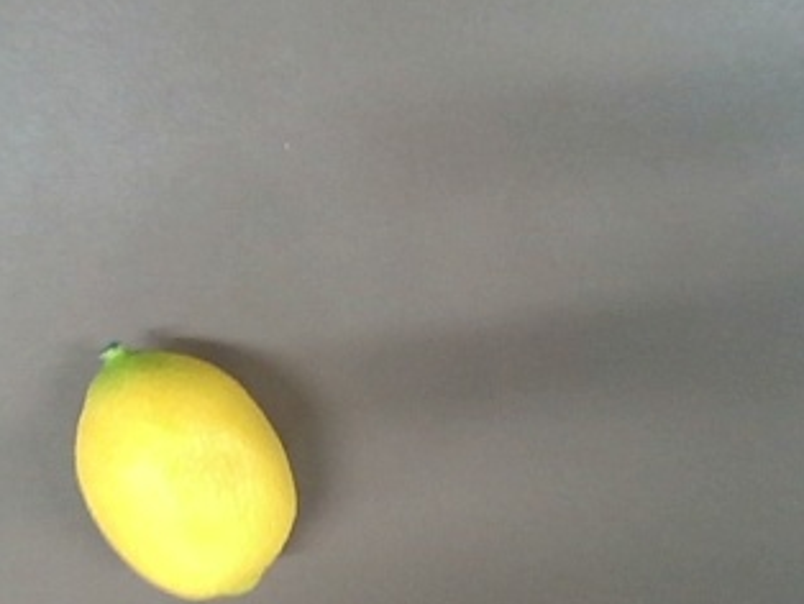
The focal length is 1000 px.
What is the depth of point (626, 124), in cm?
32.1
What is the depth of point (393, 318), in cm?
33.2
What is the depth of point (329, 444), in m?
0.338
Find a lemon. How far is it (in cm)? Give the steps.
Pixel: (183, 461)
Edge pixels: (75, 443), (295, 509)
Size in pixels = √((295 - 75)² + (509 - 443)²) = 230 px
Physical size ≈ 7.3 cm
Depth = focal length × physical size / size in pixels = 1000 × 7.3 / 230 = 31.7 cm
